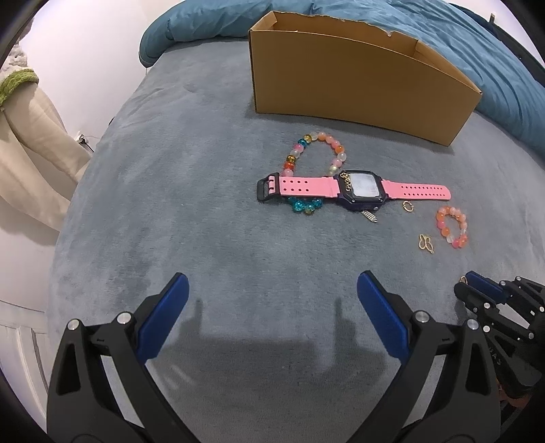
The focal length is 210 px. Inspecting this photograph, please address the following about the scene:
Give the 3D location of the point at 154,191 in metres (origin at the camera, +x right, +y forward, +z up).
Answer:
(-0.129, 0.199, 0.028)

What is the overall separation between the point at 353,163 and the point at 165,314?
8.44 inches

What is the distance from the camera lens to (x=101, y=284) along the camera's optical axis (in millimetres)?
152

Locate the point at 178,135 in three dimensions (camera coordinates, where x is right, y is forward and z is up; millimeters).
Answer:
(-124, 237, 105)

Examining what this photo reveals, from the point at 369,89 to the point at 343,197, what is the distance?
137 millimetres

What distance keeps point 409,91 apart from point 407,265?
195mm

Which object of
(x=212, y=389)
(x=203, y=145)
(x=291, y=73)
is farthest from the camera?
(x=203, y=145)

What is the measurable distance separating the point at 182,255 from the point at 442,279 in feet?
0.796

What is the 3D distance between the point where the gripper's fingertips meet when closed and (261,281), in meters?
0.029

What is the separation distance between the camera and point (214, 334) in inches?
5.32

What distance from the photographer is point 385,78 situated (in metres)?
0.169

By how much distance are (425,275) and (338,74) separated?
0.222 metres

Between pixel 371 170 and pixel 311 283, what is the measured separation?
136mm

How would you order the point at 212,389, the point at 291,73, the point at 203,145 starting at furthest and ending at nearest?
1. the point at 203,145
2. the point at 291,73
3. the point at 212,389

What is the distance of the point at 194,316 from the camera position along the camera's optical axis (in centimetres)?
14.1

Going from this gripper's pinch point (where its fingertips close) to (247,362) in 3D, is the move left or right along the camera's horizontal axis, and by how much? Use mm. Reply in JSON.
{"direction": "left", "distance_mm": 19}

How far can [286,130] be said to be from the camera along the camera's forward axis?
0.756 feet

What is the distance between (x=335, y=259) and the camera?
161mm

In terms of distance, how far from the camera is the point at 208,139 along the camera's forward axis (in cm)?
22.8

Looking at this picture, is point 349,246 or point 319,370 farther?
point 349,246

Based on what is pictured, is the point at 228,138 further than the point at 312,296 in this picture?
Yes

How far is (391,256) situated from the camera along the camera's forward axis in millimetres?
161

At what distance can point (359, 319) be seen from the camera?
137 millimetres

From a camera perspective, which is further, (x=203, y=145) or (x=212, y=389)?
(x=203, y=145)

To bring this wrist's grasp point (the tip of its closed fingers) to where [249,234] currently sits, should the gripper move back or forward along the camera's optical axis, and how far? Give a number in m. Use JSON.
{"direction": "forward", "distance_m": 0.042}

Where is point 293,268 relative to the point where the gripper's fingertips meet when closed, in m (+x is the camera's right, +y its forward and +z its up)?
(0.015, 0.028, -0.005)

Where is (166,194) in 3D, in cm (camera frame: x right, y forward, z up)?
(-11.1, 19.5, 2.3)
